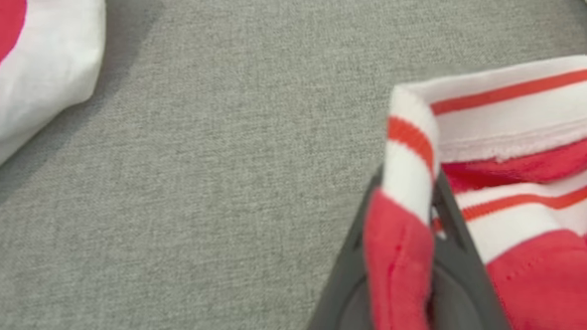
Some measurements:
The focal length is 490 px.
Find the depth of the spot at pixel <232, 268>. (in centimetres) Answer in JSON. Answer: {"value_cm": 15.0}
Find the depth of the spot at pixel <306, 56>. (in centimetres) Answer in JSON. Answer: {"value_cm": 19.5}
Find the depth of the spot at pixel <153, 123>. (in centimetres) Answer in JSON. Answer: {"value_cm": 18.9}
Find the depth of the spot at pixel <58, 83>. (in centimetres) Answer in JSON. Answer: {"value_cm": 18.2}
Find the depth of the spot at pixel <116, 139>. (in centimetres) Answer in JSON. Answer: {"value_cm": 18.7}
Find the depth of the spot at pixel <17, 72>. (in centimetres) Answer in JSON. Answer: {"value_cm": 17.7}
